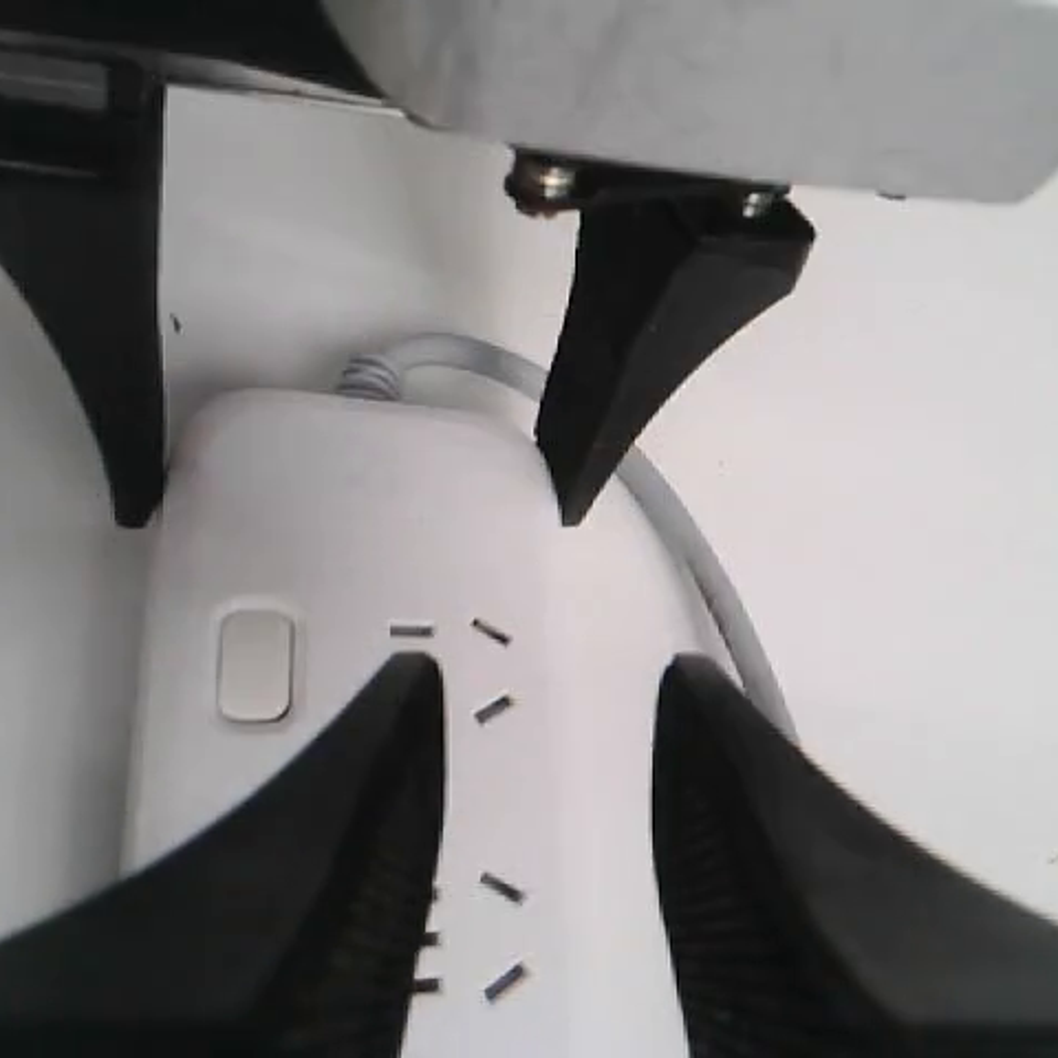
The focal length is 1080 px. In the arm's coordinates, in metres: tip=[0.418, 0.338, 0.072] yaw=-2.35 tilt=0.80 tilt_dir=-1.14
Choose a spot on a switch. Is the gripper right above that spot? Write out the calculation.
Switch: pixel (254, 666)
Spot straight below the gripper: (367, 838)
Offset right in the image ≈ -0.027 m
Offset up in the image ≈ 0.023 m
Image right, in the arm's axes = (cos(yaw), sin(yaw)) = (cos(-2.35), sin(-2.35)) = (-0.703, -0.711)
Image up, in the arm's axes = (-sin(yaw), cos(yaw)) = (0.711, -0.703)
Move = offset right × image right + offset up × image up = -0.027 × (-0.703, -0.711) + 0.023 × (0.711, -0.703) = (0.035, 0.003) m
Target = tip + move = (0.418, 0.338) + (0.035, 0.003) = (0.453, 0.341) m
Length of the move = √(0.035² + 0.003²) = 0.035 m
Lined up (within 0.02 m)? 0.035 ≥ 0.02, so no
